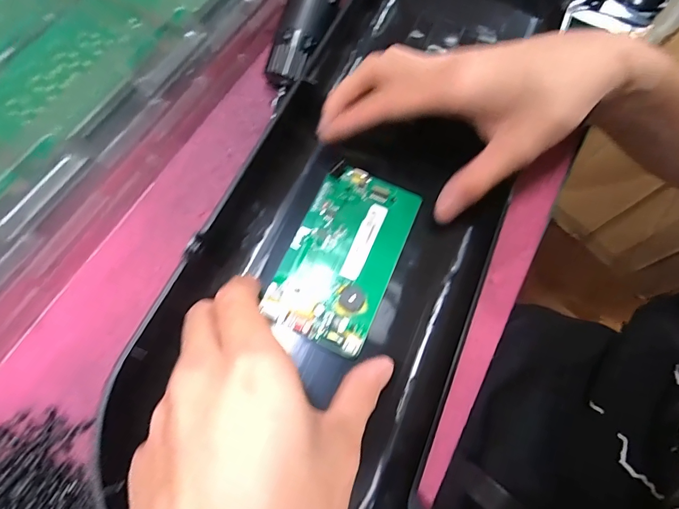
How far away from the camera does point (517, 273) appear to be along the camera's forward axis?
0.851ft

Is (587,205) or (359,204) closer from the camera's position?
(359,204)

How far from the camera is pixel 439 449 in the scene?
0.224 m

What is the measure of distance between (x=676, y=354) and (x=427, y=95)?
0.944 feet

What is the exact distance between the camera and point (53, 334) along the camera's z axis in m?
0.224

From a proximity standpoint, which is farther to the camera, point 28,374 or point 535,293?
point 535,293

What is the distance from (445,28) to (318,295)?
0.950 ft

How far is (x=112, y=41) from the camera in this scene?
247mm

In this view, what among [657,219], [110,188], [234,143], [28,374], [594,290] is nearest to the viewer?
[28,374]

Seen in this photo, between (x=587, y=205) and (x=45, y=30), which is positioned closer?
(x=45, y=30)

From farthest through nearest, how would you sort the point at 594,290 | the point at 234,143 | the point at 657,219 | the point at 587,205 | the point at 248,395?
the point at 594,290
the point at 587,205
the point at 657,219
the point at 234,143
the point at 248,395

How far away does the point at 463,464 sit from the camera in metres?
0.382

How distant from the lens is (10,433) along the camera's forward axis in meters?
0.203

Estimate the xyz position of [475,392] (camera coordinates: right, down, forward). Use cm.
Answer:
(7.6, 7.7, 23.5)

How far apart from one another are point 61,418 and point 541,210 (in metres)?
0.299

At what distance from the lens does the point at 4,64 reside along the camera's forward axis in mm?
237

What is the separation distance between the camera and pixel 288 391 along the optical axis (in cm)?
14.9

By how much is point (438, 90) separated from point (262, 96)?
0.415 ft

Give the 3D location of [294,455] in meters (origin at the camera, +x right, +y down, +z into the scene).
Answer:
(-0.015, 0.066, 0.139)

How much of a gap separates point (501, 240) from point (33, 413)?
0.274 meters

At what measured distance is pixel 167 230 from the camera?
25.2 centimetres

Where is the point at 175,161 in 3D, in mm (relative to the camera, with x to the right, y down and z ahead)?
(-105, -60, 271)

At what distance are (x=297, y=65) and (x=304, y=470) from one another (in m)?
0.237
